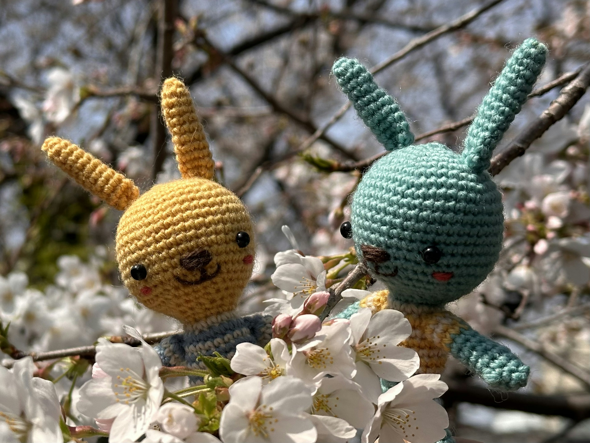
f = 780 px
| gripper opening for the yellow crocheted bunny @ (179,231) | 5cm |
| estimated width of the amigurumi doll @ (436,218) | 6cm |
